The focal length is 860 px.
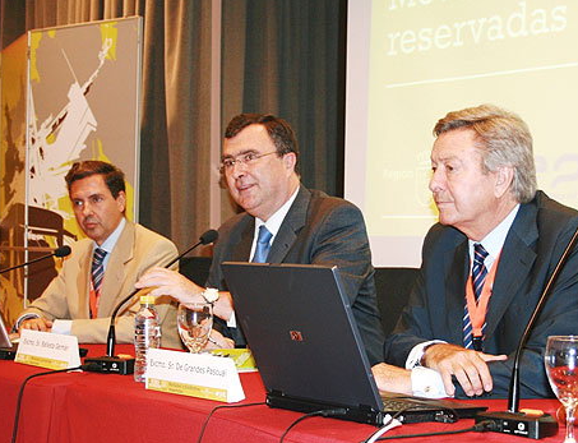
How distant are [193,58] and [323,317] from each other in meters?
3.54

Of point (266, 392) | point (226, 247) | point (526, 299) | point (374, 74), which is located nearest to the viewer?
point (266, 392)

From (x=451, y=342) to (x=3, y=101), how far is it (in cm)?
373

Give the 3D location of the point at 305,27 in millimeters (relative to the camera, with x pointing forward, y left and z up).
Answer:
(4804, -93, 1084)

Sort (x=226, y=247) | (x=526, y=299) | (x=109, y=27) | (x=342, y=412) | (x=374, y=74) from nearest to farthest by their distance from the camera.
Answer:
1. (x=342, y=412)
2. (x=526, y=299)
3. (x=226, y=247)
4. (x=374, y=74)
5. (x=109, y=27)

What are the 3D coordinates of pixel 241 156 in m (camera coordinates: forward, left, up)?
(2.91, 0.16, 0.22)

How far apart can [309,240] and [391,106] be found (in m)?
1.25

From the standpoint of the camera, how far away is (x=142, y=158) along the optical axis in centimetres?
501

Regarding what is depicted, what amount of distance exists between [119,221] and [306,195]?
1.01m

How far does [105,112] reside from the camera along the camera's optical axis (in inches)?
181

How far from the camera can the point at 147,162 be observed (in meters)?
5.01

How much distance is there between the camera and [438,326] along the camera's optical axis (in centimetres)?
235

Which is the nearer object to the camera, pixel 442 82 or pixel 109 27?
pixel 442 82

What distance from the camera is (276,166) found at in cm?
291

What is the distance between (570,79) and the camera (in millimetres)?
3175

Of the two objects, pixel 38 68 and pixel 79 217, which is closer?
pixel 79 217

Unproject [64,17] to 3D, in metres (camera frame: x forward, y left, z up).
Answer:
(5.57, 1.46, 1.32)

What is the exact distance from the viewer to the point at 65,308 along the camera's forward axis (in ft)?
11.6

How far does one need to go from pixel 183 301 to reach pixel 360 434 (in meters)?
0.89

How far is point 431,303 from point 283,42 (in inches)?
108

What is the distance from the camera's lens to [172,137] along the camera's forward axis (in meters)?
4.71

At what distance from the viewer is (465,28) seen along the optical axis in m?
3.48

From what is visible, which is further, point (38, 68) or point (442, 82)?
point (38, 68)
